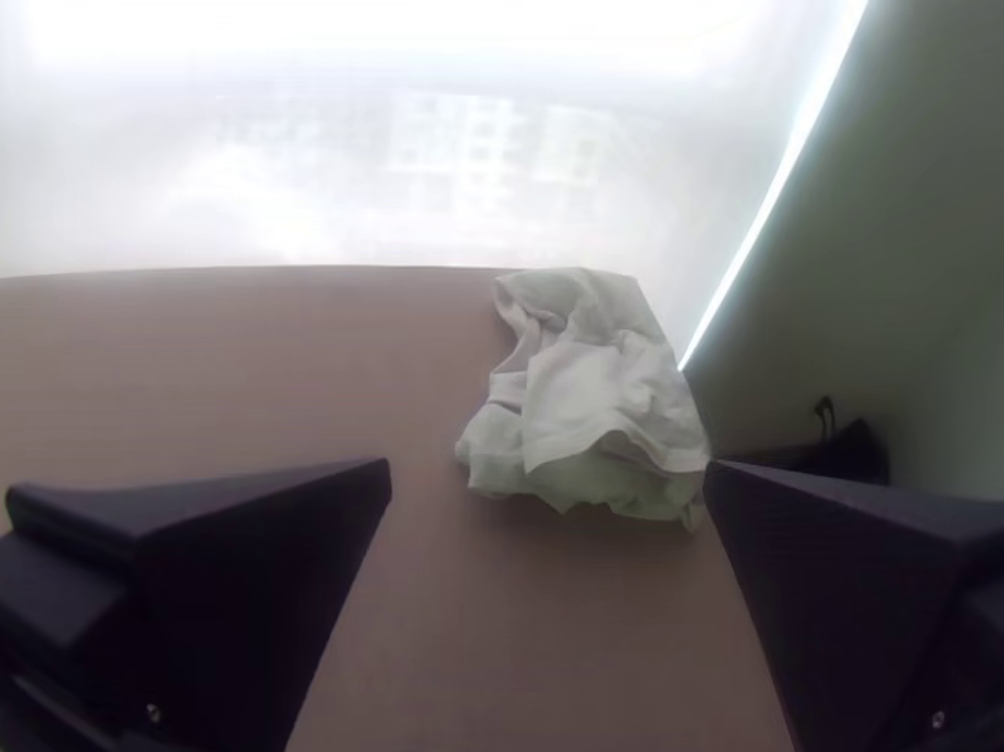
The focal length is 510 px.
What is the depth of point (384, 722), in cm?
24.3
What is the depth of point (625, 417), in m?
0.347
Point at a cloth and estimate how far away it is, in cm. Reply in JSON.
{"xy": [582, 434], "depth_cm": 33.8}
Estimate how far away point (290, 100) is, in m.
0.522
